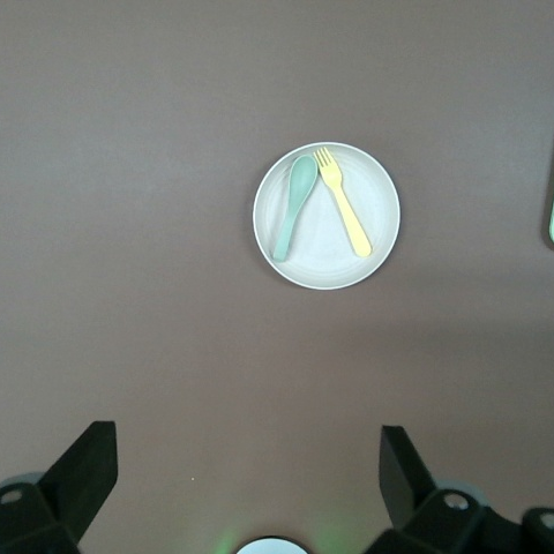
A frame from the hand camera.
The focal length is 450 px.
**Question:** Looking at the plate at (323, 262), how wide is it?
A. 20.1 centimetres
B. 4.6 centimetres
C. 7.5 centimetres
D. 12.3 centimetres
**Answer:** A

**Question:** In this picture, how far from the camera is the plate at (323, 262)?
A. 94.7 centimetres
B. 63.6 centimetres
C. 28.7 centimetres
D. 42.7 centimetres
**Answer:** B

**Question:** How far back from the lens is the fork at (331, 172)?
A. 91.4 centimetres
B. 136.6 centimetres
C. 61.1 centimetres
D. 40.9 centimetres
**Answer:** C

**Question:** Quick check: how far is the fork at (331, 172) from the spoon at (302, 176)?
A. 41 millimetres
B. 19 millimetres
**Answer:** A

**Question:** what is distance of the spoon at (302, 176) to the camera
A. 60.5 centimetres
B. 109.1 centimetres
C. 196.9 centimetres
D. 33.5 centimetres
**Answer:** A

